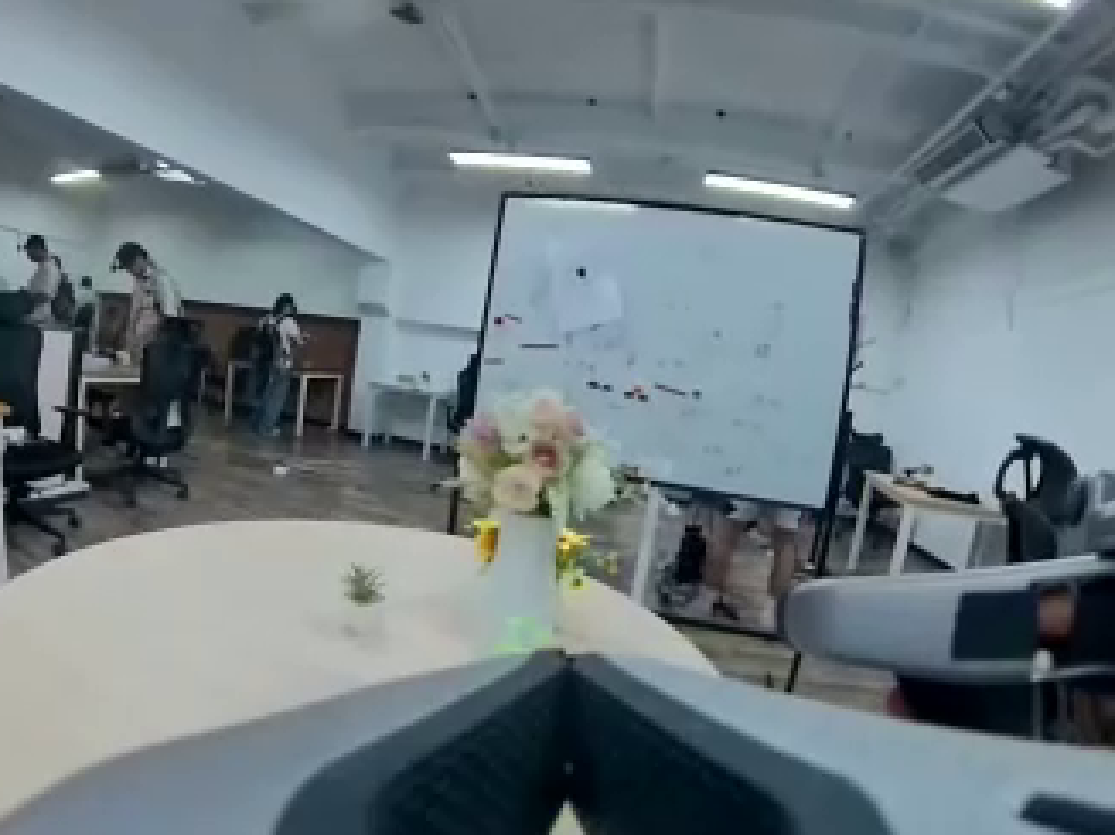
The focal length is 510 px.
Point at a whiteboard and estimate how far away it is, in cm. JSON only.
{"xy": [700, 335], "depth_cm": 151.1}
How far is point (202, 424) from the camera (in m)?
4.19
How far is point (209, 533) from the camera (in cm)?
79.0
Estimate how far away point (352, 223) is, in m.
4.49
